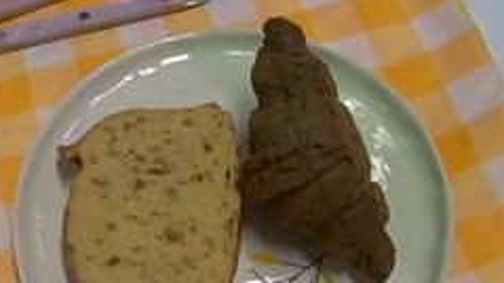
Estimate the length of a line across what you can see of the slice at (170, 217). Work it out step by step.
Real size ≈ 7.9 cm
Edge pixels: (63, 220), (240, 216)
Size in pixels = √((240 − 63)² + (220 − 216)²) = 177 px
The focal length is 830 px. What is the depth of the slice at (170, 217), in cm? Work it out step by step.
Distance from the camera = focal length × real size ÷ size in pixels = 830 × 7.9 ÷ 177 = 37.0 cm
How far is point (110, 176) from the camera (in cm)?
38.0
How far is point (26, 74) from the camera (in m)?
0.437
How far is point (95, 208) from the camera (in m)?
0.374
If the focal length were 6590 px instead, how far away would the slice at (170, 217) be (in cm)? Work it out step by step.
Distance from the camera = focal length × real size ÷ size in pixels = 6590 × 7.9 ÷ 177 = 294.1 cm
